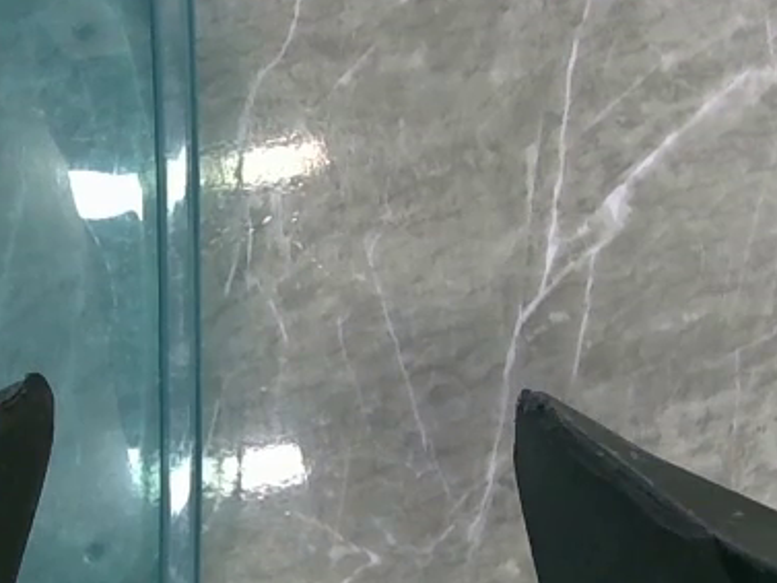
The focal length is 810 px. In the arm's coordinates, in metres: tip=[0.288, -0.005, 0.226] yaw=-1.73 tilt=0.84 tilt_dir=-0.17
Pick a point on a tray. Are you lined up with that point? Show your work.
Tray: pixel (182, 180)
Spot straight below the gripper: (301, 326)
Error right in the picture ≈ -0.053 m
Error up in the picture ≈ 0.065 m
Picture right, in the arm's axes = (cos(yaw), sin(yaw)) = (cos(-1.73), sin(-1.73)) = (-0.159, -0.987)
Picture up, in the arm's axes = (-sin(yaw), cos(yaw)) = (0.987, -0.159)
Move = error right × picture right + error up × picture up = -0.053 × (-0.159, -0.987) + 0.065 × (0.987, -0.159) = (0.073, 0.042) m
New position = tip + move = (0.288, -0.005) + (0.073, 0.042) = (0.361, 0.037) m
Distance to move = √(0.073² + 0.042²) = 0.084 m
Lined up (within 0.02 m)? 0.084 ≥ 0.02, so no
